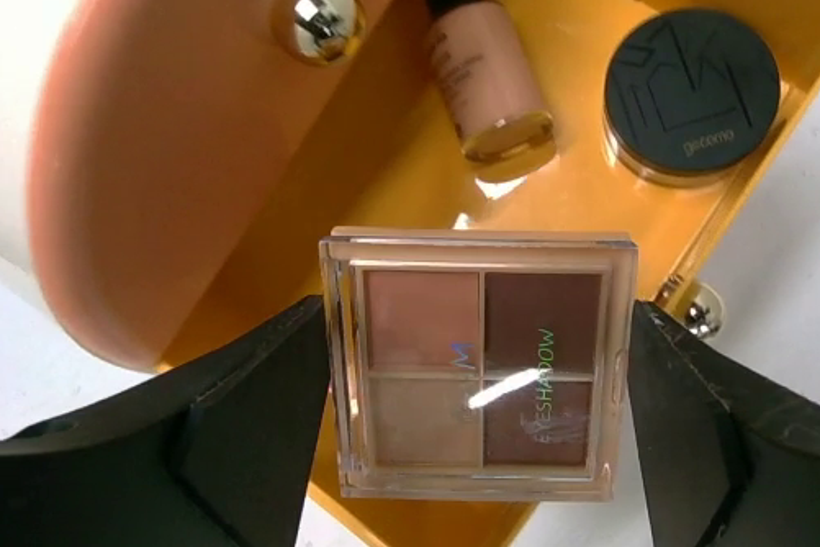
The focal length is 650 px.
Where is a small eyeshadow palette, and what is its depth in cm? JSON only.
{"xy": [478, 343], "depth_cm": 13.9}
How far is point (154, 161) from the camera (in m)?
0.148
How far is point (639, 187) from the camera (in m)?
0.254
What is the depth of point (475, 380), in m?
0.141
